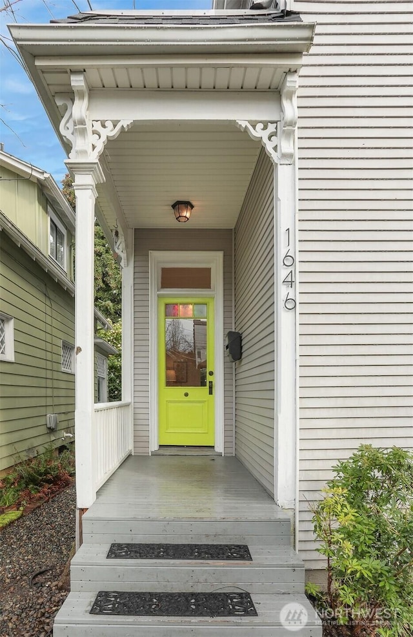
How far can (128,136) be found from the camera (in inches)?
130

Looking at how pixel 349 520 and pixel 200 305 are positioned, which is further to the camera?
pixel 200 305

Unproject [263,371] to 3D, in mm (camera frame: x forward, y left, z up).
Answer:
(3326, -466, -430)

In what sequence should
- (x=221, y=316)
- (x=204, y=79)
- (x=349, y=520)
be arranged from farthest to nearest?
(x=221, y=316)
(x=204, y=79)
(x=349, y=520)

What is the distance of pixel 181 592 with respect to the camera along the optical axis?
7.27 ft

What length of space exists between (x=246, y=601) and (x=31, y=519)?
301cm

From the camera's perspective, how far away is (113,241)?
16.3 feet

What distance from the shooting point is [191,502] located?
110 inches

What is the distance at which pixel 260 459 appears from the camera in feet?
11.1

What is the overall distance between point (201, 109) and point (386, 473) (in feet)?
8.47

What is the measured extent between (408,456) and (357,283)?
1.21 meters

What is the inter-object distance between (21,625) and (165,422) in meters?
2.68

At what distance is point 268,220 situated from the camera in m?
3.22

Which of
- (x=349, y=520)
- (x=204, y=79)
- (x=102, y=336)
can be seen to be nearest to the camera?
(x=349, y=520)

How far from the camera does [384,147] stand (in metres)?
2.98

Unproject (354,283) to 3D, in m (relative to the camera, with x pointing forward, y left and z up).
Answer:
(2.92, -1.06, 0.25)

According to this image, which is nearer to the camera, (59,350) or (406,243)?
(406,243)

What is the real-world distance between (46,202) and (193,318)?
395 centimetres

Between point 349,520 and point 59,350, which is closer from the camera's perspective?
point 349,520

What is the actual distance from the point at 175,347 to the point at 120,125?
2.91 m

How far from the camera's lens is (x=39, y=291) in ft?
21.8

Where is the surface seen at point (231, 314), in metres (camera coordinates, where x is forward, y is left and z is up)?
(5.05, -0.32, 0.05)

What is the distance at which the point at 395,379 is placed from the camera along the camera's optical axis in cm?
291
